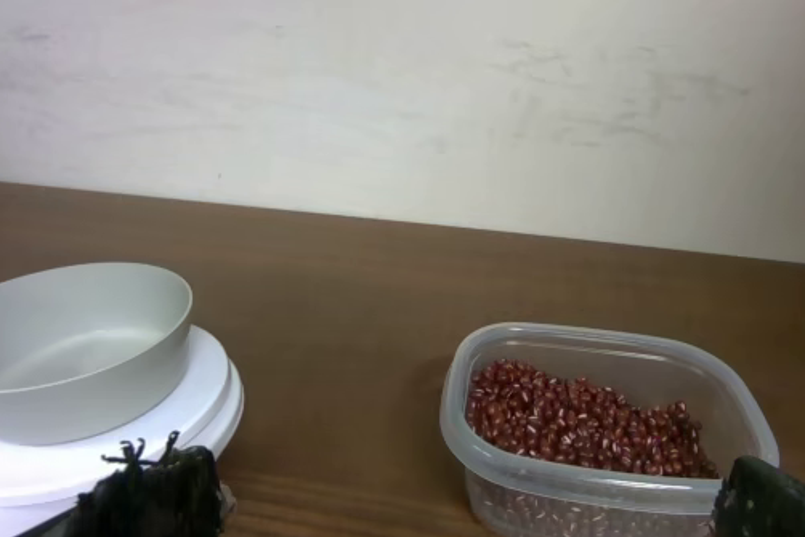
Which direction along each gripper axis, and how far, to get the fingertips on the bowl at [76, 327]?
0.247 meters to the left, then 0.082 meters down, then 0.203 meters forward
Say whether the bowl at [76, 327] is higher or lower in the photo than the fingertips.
higher
